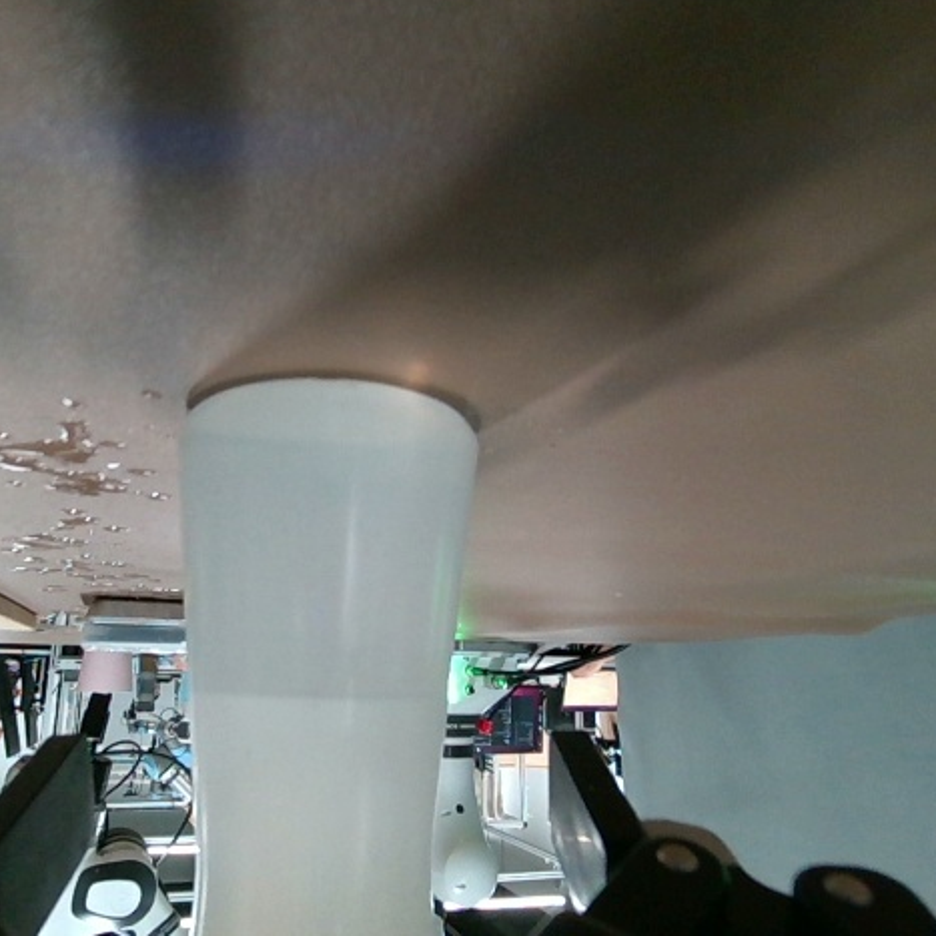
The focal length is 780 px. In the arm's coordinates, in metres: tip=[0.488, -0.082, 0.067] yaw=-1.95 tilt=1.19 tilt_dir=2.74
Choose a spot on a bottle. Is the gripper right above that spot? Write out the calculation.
Bottle: pixel (329, 636)
Going straight down, the gripper lands at: (337, 413)
Error right in the image ≈ 0.002 m
Error up in the image ≈ 0.018 m (measured in the arm's xy plane; from this camera angle, the point appears below the landing spot)
Image right, in the arm's axes = (cos(yaw), sin(yaw)) = (cos(-1.95), sin(-1.95)) = (-0.370, -0.929)
Image up, in the arm's axes = (-sin(yaw), cos(yaw)) = (0.929, -0.370)
Move = error right × image right + error up × image up = 0.002 × (-0.370, -0.929) + 0.018 × (0.929, -0.370) = (0.016, -0.009) m
Goal = tip + move = (0.488, -0.082) + (0.016, -0.009) = (0.504, -0.091) m
Distance to move = √(0.016² + (-0.009)²) = 0.018 m
Lined up (within 0.02 m)? 0.018 < 0.02, so yes
